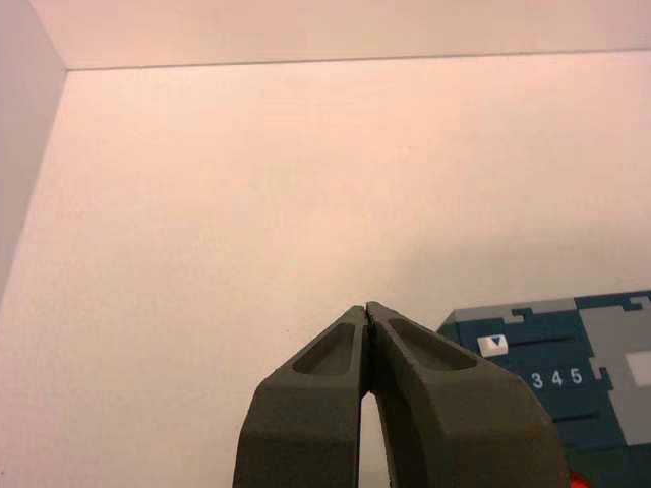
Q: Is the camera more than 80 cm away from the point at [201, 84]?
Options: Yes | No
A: No
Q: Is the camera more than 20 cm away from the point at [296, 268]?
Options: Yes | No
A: Yes
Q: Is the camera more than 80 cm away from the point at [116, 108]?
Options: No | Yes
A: No
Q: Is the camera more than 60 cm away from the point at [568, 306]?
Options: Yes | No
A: No
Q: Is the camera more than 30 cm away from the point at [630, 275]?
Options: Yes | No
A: Yes
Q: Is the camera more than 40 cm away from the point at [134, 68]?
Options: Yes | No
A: Yes
